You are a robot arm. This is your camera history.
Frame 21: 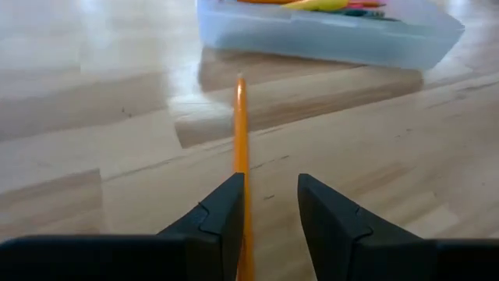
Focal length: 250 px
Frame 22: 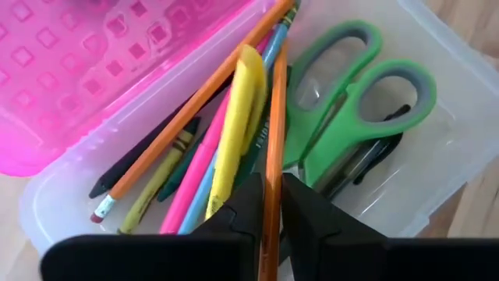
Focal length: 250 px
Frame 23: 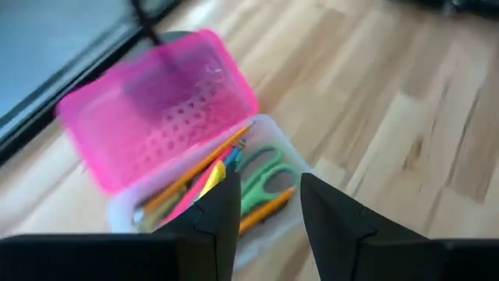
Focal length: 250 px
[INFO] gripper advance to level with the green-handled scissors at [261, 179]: 17.0 cm
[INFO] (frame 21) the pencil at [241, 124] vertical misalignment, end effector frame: 1.4 cm up
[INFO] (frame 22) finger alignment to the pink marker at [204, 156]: 3.3 cm left and 0.7 cm up
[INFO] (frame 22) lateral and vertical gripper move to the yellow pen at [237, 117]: 1.6 cm left and 2.9 cm up
